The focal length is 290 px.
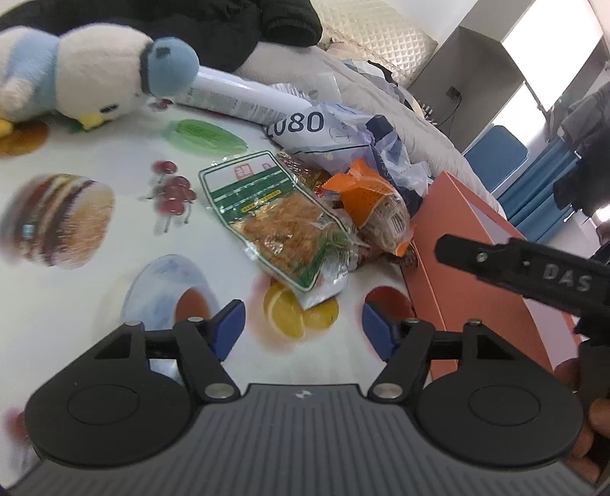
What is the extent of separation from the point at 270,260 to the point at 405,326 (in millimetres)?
155

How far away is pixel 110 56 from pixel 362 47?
176.6 centimetres

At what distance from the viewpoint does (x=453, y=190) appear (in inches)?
12.06

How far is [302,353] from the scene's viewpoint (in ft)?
0.662

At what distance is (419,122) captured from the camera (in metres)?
0.920

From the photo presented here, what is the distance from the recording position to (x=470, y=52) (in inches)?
58.32

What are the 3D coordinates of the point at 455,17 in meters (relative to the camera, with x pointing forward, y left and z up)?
(1.342, -1.071, 1.575)

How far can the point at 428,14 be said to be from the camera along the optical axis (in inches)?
53.47

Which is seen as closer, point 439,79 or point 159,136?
point 159,136

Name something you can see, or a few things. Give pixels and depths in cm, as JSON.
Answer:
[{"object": "green packet", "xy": [278, 225], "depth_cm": 25.8}, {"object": "plush", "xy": [88, 72], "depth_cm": 16.3}]

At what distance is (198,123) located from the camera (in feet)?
1.069

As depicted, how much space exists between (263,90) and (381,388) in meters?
0.393

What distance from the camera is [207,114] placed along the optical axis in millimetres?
352

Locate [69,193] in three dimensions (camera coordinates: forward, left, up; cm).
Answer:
(17.3, 19.3, 3.7)

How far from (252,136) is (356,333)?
284mm

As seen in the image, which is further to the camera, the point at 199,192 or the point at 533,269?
the point at 199,192

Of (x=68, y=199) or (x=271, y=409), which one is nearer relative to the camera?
(x=271, y=409)

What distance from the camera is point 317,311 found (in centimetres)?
23.6
